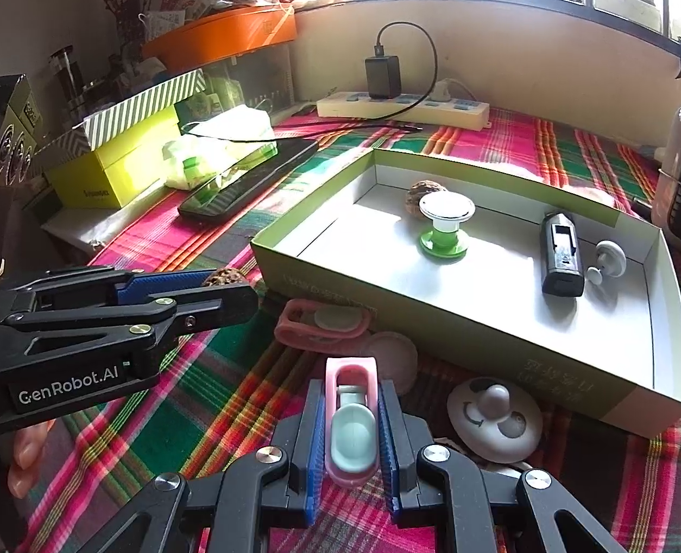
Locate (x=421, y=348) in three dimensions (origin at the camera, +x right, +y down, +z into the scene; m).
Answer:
(0.039, 0.034, 0.154)

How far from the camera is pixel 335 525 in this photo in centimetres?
10.5

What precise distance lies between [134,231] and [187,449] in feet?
0.86

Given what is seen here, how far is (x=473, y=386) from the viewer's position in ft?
0.42

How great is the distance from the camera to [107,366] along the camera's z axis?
0.248 feet

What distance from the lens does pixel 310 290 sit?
0.18 meters

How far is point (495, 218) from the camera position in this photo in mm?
230

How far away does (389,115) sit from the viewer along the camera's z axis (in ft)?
1.39

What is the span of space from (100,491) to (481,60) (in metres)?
0.66

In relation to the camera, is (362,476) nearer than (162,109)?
Yes

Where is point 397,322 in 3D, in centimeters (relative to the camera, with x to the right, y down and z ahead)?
(2.6, 2.1, 15.1)

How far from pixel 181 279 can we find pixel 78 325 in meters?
0.07

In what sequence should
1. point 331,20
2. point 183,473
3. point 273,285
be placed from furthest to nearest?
point 331,20 > point 273,285 > point 183,473

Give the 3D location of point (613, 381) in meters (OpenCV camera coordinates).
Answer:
(0.109, 0.039, 0.095)

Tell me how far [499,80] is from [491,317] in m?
0.47

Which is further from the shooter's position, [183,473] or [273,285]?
[273,285]

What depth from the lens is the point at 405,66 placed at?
48.8 centimetres

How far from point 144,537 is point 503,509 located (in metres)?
0.09

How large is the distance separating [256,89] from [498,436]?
0.60m

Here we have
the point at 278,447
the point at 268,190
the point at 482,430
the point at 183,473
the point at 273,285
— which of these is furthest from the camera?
the point at 268,190

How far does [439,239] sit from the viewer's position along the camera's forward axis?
204mm

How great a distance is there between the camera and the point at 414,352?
0.14m

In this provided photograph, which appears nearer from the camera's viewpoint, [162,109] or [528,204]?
[528,204]
